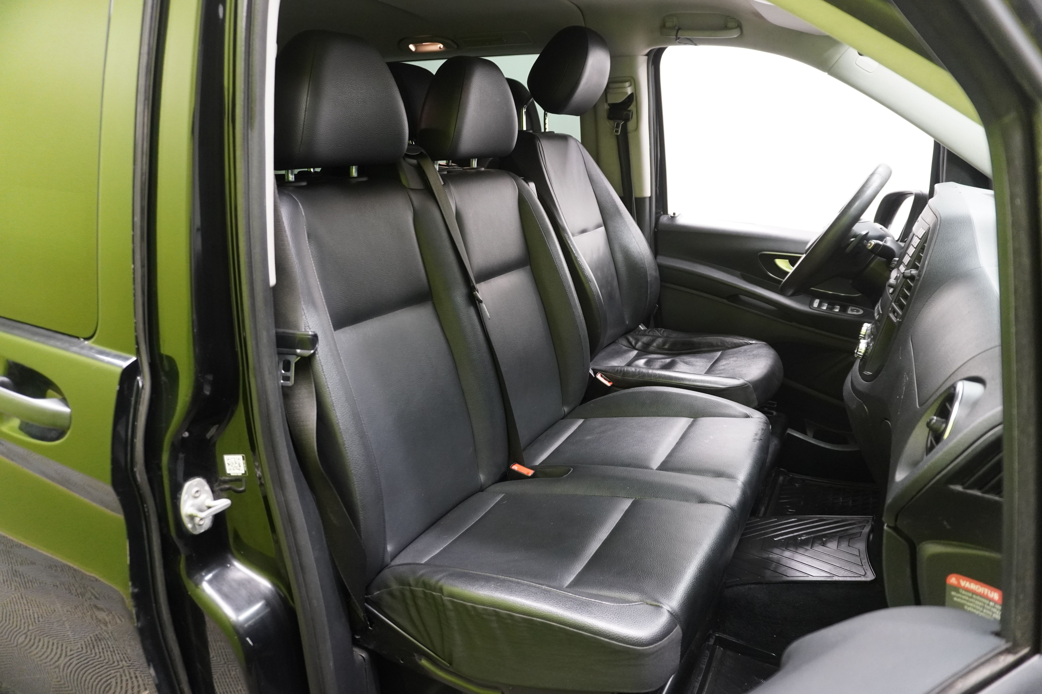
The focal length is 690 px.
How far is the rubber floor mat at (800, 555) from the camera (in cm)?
150.9
